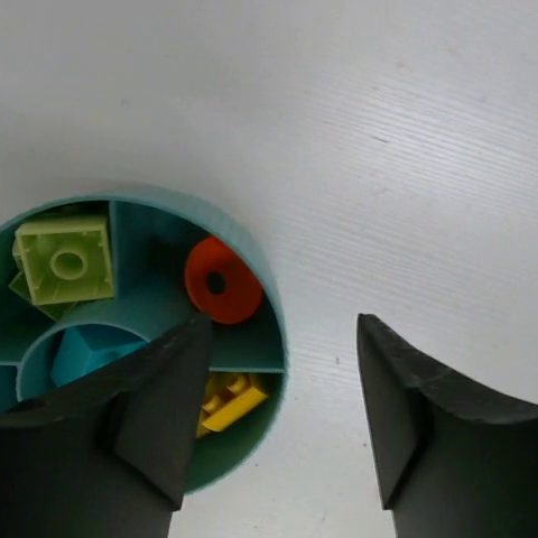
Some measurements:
- forward distance from the fingertips along the gripper's axis to the orange round lego: 6.5 cm.
- measured fingertip distance to the lime green block at pixel x=64, y=251: 9.4 cm.
- required lateral move for the orange round lego: Left.
